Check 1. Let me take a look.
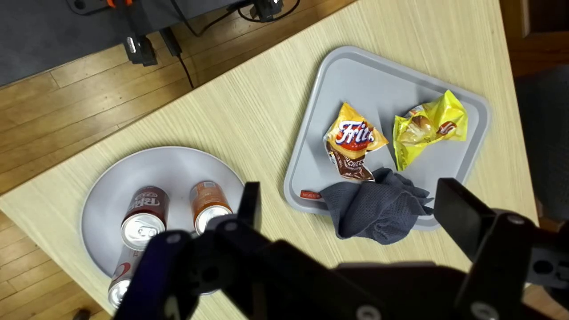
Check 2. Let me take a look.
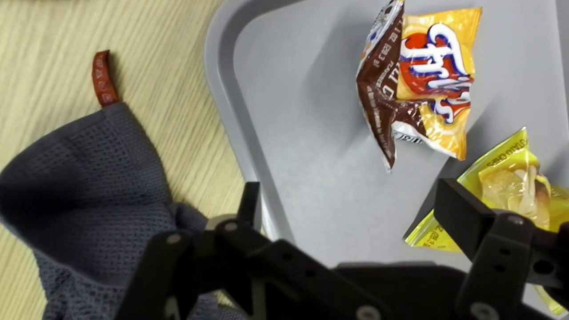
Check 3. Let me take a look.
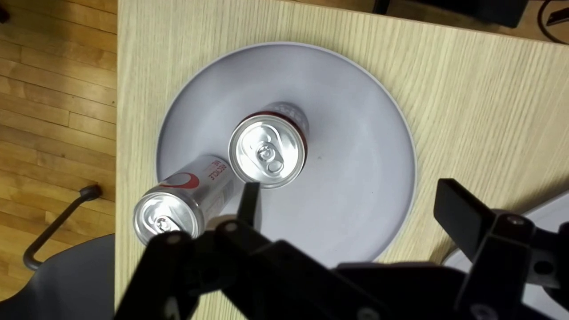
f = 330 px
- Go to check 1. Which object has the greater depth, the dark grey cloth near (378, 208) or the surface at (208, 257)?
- the dark grey cloth near (378, 208)
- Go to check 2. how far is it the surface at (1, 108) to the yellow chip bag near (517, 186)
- 15.5 in
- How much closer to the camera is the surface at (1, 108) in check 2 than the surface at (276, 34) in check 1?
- 42.9 in
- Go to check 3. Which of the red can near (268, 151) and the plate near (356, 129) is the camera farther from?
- the plate
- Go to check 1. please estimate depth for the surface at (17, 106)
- 43.7 in
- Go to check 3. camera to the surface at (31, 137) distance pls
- 44.6 in
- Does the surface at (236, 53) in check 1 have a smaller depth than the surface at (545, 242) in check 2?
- no
